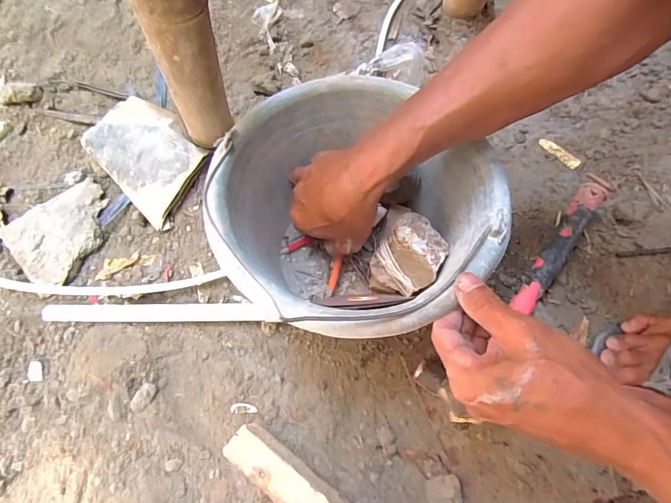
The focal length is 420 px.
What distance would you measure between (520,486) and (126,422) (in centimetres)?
42.1

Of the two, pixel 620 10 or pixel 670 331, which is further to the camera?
pixel 670 331

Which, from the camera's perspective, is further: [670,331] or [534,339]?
[670,331]

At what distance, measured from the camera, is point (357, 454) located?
45.0cm

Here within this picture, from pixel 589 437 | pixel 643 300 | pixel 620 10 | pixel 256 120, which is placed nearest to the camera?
pixel 589 437

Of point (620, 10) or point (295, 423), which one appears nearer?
point (620, 10)

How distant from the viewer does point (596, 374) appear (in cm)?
24.5

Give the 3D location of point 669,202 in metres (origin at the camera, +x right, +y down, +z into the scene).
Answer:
(0.420, -0.062, 0.530)

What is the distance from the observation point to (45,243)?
0.53m

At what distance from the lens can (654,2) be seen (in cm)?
25.9

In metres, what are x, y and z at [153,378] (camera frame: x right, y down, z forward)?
(-0.207, 0.145, 0.480)

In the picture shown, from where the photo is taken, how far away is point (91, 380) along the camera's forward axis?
47.6 cm

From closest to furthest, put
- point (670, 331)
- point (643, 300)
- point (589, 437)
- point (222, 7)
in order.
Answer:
point (589, 437), point (670, 331), point (643, 300), point (222, 7)

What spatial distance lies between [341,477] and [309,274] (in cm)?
22.0

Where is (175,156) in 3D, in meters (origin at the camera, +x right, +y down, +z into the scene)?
(-0.209, -0.124, 0.552)

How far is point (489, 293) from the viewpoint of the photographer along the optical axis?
304 millimetres

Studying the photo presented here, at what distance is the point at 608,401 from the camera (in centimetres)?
23.5

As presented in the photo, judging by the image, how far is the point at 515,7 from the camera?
29.1 centimetres

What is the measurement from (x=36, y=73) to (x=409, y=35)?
0.56 meters

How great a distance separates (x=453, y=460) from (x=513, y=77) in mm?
366

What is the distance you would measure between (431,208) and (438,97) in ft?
0.54

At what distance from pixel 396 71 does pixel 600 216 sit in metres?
0.32

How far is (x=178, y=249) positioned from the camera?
53.9cm
